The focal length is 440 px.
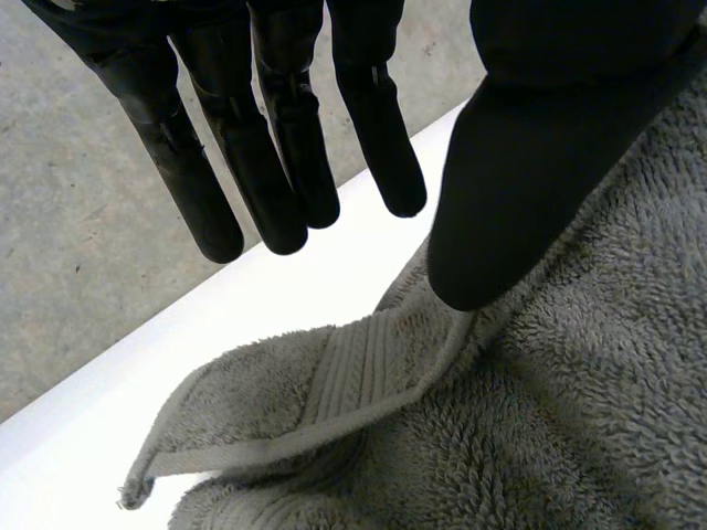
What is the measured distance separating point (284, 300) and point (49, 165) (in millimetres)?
344

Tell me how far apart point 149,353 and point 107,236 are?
18.3 cm

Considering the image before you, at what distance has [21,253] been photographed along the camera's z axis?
1.584 feet

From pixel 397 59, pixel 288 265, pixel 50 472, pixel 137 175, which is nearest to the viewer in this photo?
pixel 50 472

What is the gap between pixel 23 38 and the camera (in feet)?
1.521

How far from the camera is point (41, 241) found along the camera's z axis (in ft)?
1.611

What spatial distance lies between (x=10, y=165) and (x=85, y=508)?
40.4cm

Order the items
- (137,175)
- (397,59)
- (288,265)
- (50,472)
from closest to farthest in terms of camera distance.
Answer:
(50,472) → (288,265) → (137,175) → (397,59)

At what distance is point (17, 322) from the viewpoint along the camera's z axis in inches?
19.23

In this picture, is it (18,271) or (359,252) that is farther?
(18,271)

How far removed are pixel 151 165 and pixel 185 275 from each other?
146 mm

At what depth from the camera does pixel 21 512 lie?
279 mm

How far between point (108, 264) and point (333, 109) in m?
0.377

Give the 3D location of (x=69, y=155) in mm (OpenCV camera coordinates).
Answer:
(-329, -131, 495)

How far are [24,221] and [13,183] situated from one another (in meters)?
0.042

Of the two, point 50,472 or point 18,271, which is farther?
point 18,271

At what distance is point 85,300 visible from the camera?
51.9 cm

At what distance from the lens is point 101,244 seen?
521mm

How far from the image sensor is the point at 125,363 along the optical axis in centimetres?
44.0

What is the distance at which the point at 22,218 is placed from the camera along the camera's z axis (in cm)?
48.0

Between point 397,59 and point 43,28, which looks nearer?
point 43,28

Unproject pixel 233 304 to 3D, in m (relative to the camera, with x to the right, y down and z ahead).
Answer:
(-0.120, 0.035, 0.429)

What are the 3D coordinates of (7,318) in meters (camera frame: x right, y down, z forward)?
(-0.391, 0.056, 0.483)
